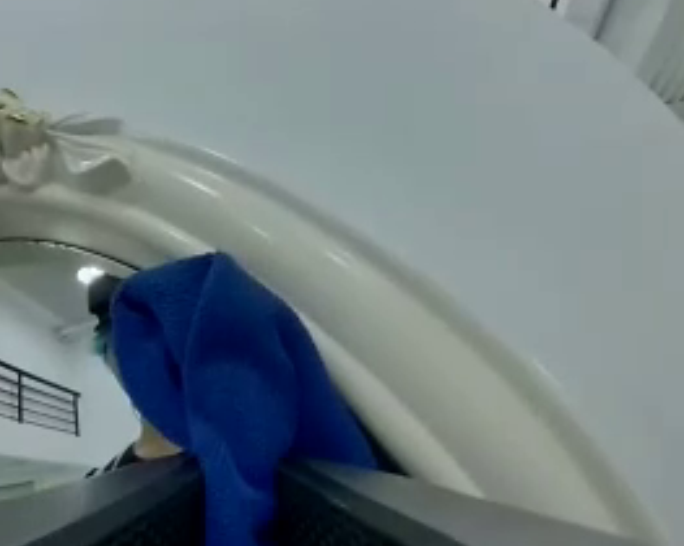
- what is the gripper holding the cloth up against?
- it's holding it up against a mirror with a pale, curved frame.
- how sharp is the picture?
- kind of soft and a bit blurry
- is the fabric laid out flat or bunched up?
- it's bunched up and hanging in folds.
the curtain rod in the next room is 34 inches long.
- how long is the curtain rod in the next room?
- it's 34 inches long.
- What is the distance between the cloth at column 222, row 495 and the spot at column 323, row 214, measured point to point? Tell me briefly.
- Roughly 3.5 inches in a straight line.
- Is the spot at column 544, row 471 less than 6 inches from the camera? (Y/N)
- Y
- Which is farther out, the spot at column 550, row 42 or the cloth at column 222, row 495? Tell me briefly.
- I think the spot at column 550, row 42.
